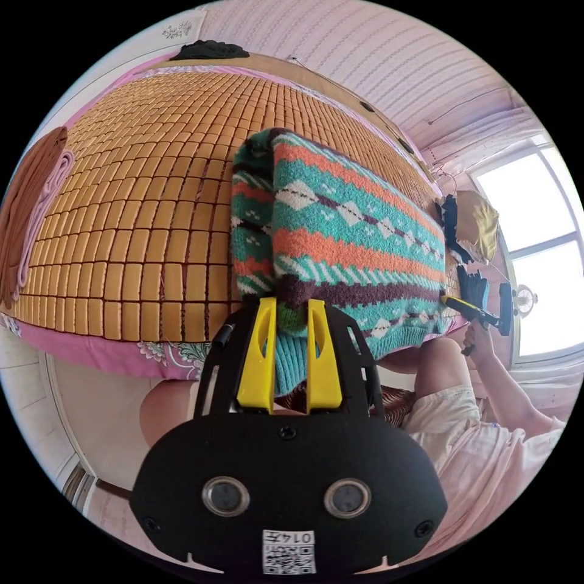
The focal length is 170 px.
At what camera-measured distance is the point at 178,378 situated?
0.174 m

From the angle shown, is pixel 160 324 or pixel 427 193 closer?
pixel 160 324

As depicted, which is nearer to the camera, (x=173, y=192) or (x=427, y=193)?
(x=173, y=192)

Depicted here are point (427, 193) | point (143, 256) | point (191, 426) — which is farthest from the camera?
point (427, 193)

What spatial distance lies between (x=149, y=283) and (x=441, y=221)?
1.275 meters

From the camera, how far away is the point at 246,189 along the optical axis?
0.623 ft

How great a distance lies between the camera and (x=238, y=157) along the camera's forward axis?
0.190 metres

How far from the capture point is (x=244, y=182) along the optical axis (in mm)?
190

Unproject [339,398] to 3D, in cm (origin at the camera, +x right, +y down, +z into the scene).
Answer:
(1.8, 4.1, 6.2)

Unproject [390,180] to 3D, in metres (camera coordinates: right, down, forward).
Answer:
(0.349, -0.428, 0.485)

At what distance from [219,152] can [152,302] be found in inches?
9.87

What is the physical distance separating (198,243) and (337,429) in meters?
0.218

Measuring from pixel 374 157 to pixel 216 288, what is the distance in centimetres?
69.9

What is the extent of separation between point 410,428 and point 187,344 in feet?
1.695

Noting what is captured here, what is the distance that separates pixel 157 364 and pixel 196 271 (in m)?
0.124

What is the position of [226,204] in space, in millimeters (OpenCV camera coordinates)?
(-93, -128, 203)

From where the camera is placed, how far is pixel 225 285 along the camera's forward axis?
191 mm

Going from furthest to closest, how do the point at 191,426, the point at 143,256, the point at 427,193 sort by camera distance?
1. the point at 427,193
2. the point at 143,256
3. the point at 191,426

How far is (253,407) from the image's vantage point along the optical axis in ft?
0.197

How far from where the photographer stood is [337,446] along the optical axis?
0.041 metres

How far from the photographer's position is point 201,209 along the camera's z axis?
0.188m

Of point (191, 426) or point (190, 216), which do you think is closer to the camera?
point (191, 426)

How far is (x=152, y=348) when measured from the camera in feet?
0.504
